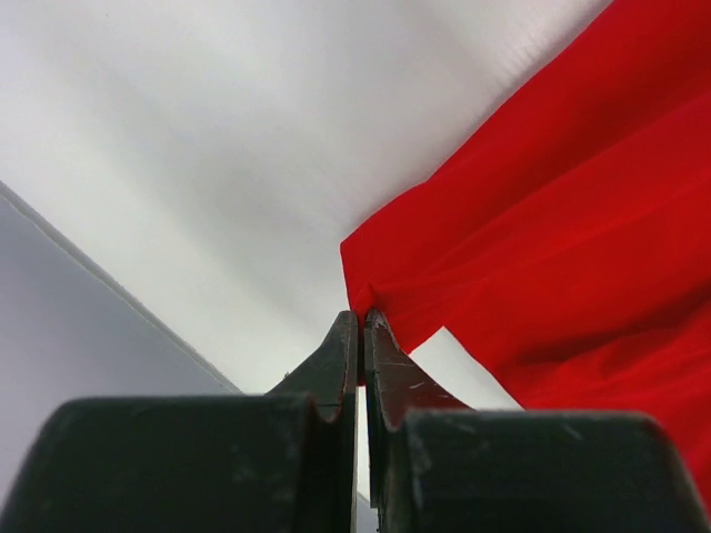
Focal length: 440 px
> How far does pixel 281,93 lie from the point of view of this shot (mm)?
196 millimeters
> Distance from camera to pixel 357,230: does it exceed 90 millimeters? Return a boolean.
true
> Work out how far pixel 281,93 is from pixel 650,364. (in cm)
20.8 centimeters
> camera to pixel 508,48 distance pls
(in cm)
16.8 centimeters
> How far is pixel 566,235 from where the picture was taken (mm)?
183 millimeters
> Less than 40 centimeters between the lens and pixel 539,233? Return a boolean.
true
